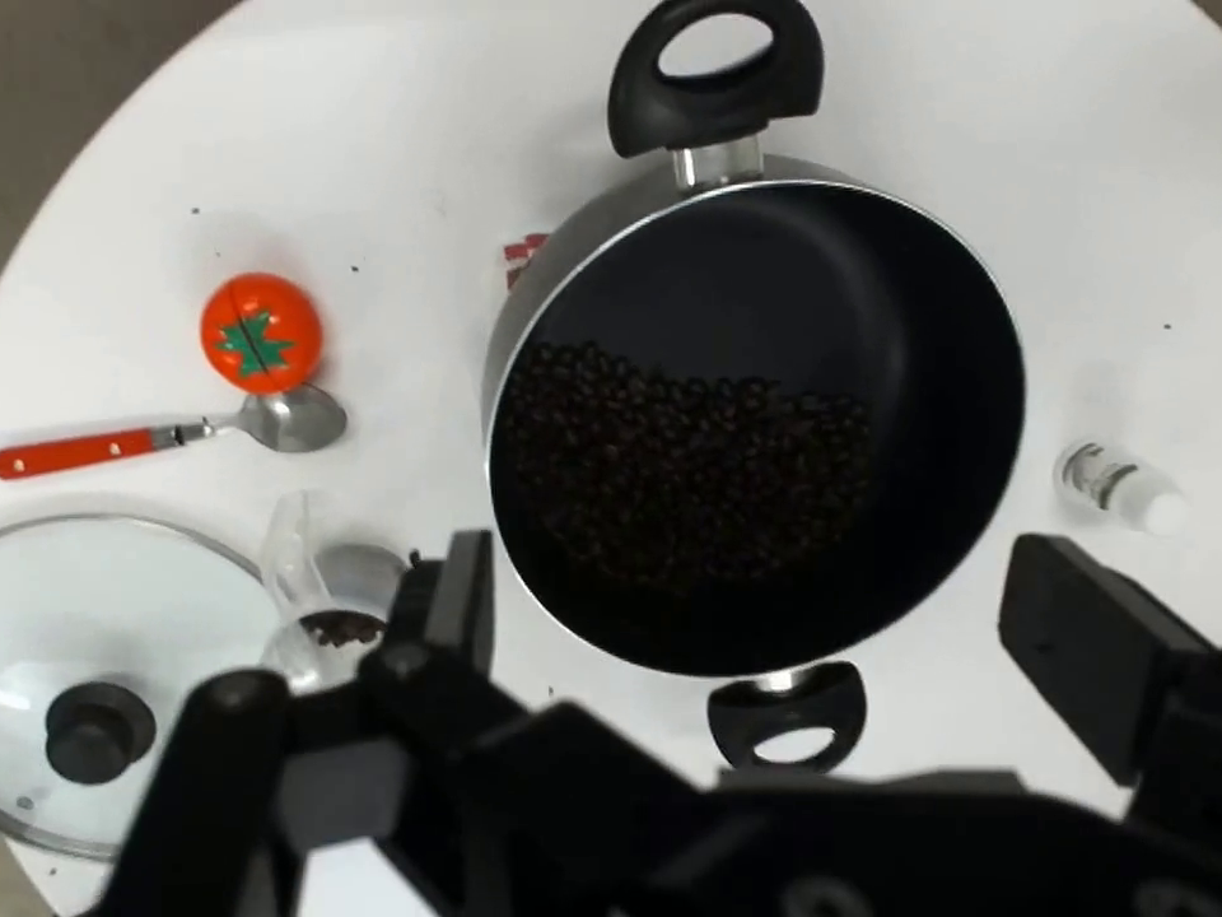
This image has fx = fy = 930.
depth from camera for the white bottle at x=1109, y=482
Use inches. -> 20.3in
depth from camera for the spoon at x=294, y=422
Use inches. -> 19.3in
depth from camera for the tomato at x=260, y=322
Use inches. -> 17.3in
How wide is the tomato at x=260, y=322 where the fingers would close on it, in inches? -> 2.2in
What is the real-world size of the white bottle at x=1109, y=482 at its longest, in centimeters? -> 7.6cm
